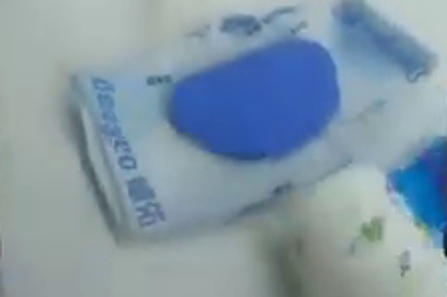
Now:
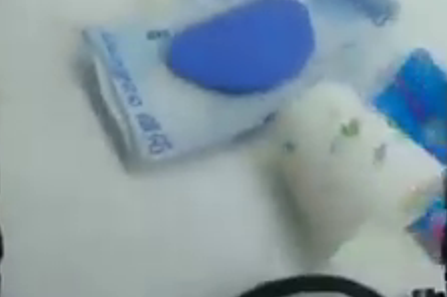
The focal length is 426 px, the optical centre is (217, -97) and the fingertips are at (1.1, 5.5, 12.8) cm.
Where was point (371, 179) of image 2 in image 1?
[390, 295]
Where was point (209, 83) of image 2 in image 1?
[215, 145]
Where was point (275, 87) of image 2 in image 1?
[290, 154]
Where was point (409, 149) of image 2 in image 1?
[435, 255]
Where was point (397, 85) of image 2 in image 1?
[427, 161]
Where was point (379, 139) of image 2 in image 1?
[404, 245]
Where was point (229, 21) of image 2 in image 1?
[243, 67]
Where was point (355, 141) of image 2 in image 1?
[378, 247]
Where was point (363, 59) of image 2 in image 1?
[392, 125]
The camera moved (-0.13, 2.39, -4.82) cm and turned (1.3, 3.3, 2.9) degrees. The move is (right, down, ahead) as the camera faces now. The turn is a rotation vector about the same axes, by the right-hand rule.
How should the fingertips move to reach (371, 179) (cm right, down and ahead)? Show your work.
Match in image 1: (390, 295)
Lens distortion: too large to triangulate
Depth by eye ≈ 14.2 cm
Right of the camera ≈ 6.5 cm
Down from the camera ≈ 11.5 cm
Offset = (right, down, depth) − fingertips = (6.5, 11.5, 14.2) − (1.1, 5.5, 12.8) = (5.4, 6.0, 1.4) cm
Would the fingertips close on that exact spot? no
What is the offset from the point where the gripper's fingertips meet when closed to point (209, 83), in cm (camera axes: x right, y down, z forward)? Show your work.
Match in image 1: (215, 145)
Lens distortion: too large to triangulate
Depth by eye ≈ 24.9 cm
Right of the camera ≈ -0.5 cm
Down from the camera ≈ 11.2 cm
Offset = (right, down, depth) − fingertips = (-0.5, 11.2, 24.9) − (1.1, 5.5, 12.8) = (-1.6, 5.7, 12.1) cm
Would the fingertips close on that exact spot? no
